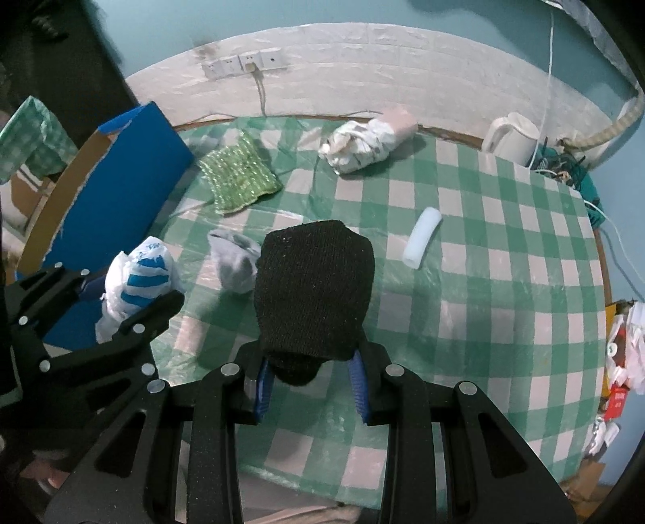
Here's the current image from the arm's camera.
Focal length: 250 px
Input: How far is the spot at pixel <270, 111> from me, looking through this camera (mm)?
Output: 862 millimeters
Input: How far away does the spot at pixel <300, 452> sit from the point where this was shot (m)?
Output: 0.16 meters
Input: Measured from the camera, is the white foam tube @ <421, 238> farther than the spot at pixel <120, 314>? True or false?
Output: True
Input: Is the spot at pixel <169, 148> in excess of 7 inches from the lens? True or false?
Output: True
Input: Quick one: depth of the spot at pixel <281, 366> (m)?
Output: 0.09 meters
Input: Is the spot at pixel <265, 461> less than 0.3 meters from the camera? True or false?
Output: True
